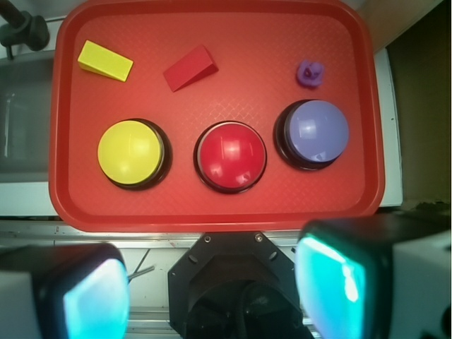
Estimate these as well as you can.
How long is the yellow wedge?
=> 6 cm
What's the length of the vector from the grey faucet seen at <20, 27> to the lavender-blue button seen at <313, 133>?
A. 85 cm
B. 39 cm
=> B
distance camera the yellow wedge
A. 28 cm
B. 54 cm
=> A
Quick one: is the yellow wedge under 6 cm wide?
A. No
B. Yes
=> B
